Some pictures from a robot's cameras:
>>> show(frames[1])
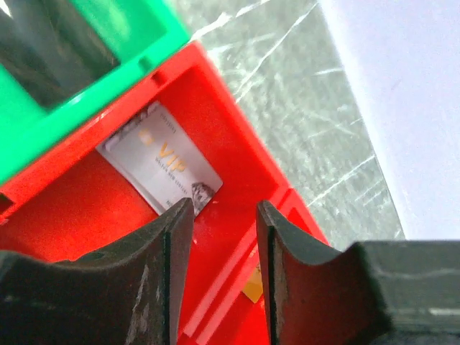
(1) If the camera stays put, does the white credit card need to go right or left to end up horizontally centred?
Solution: right
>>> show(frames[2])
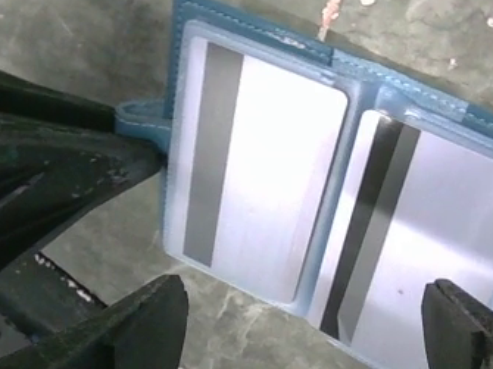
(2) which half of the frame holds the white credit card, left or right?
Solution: right
